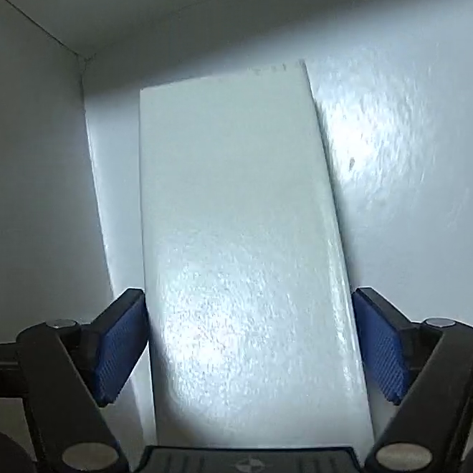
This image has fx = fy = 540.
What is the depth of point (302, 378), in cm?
13.0
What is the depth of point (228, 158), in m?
0.161
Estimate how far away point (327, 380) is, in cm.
12.9
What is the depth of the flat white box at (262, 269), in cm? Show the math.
Real size ≈ 5.5 cm
Edge pixels: (145, 289), (344, 256)
Size in the image = √((344 - 145)² + (289 - 256)²) = 202 px
Depth = focal length · real size / size in the image = 540 · 5.5 / 202 = 14.7 cm
